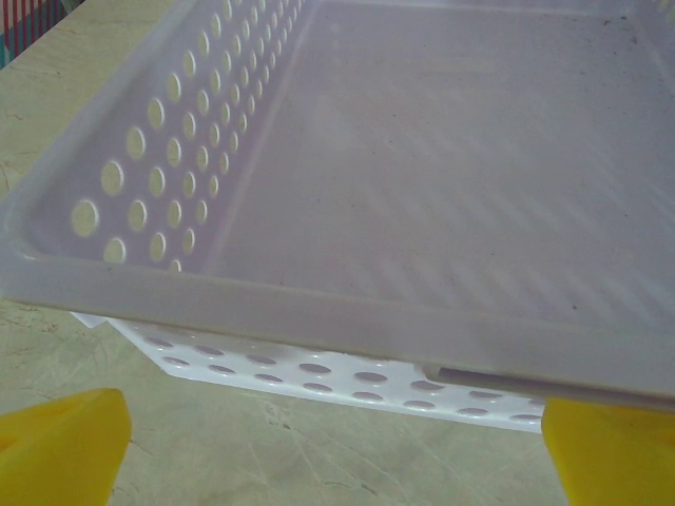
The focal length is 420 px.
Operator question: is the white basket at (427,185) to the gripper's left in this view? no
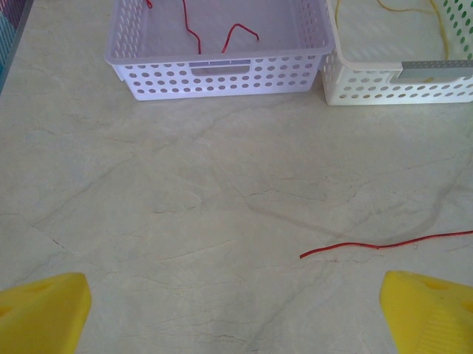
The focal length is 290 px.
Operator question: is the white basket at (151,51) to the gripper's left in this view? yes
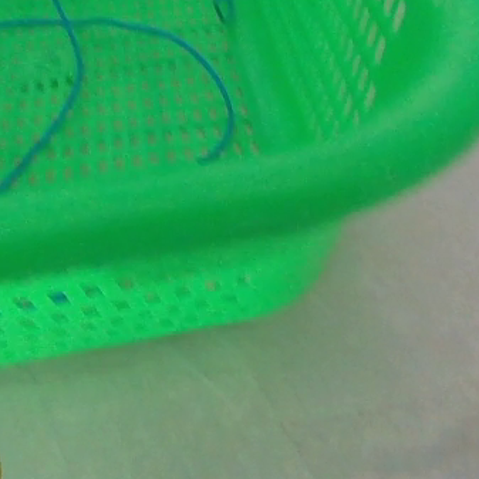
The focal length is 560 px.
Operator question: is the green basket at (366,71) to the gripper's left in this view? no
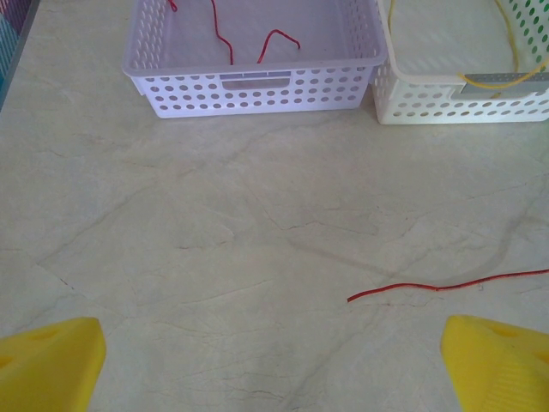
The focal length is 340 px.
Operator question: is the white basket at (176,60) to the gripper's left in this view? yes
